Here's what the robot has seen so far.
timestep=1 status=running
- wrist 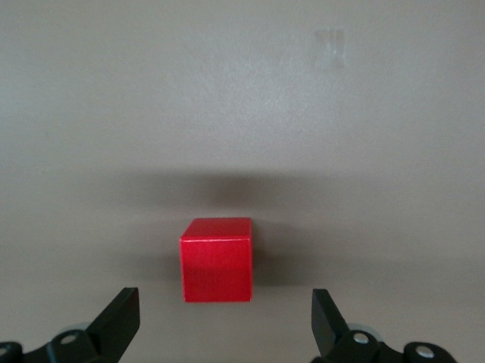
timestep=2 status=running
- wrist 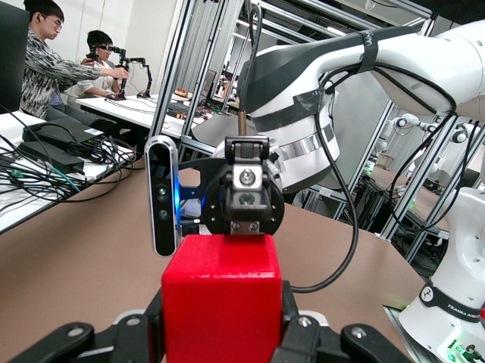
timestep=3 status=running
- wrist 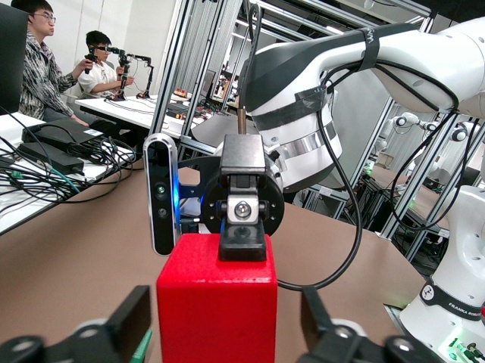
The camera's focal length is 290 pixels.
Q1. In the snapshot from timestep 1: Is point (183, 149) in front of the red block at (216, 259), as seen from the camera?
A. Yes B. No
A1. B.

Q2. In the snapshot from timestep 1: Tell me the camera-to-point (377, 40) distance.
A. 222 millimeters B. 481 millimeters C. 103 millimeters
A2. A.

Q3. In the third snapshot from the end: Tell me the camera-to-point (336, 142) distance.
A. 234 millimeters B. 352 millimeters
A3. A.

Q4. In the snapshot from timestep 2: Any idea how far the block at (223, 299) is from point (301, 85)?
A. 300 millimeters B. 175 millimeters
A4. A.

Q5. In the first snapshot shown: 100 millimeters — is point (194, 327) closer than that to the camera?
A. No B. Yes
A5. A.

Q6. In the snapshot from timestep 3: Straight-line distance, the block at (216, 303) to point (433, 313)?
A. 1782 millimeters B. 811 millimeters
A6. B.

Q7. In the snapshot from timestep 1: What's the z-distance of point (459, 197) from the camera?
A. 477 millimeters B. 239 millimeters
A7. B.

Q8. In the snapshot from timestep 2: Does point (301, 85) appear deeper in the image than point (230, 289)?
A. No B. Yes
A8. B.

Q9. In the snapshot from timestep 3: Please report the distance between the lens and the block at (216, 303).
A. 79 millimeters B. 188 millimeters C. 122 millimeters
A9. C.

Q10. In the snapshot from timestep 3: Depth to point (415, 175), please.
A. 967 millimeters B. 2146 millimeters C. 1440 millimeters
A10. C.

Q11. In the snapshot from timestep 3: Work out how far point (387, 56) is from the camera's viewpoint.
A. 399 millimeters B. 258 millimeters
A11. A.

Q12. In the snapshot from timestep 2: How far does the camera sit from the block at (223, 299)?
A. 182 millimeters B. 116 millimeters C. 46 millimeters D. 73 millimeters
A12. B.

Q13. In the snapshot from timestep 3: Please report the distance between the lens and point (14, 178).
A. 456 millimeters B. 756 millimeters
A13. B.

